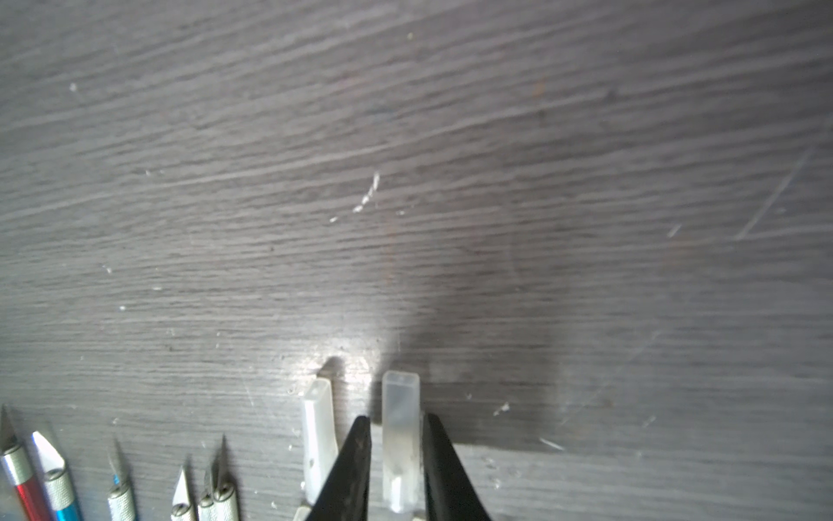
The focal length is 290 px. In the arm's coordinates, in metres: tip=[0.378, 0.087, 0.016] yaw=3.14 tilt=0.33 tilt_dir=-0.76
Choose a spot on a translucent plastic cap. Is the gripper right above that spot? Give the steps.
Translucent plastic cap: at (400, 396)
Where the gripper would land: (405, 427)
Error right in the picture ≈ -0.002 m
Error up in the picture ≈ 0.011 m
Picture right, in the arm's axes = (cos(yaw), sin(yaw)) = (cos(3.14), sin(3.14)) = (-1.000, 0.002)
Picture up, in the arm's axes = (-sin(yaw), cos(yaw)) = (-0.002, -1.000)
Move = error right · picture right + error up · picture up = -0.002 · (-1.000, 0.002) + 0.011 · (-0.002, -1.000) = (0.002, -0.011) m
Target = tip + move = (0.378, 0.087) + (0.002, -0.011) = (0.380, 0.076) m
Length of the move = √(0.002² + (-0.011)²) = 0.011 m
Lined up (within 0.02 m)? 0.011 < 0.02, so yes
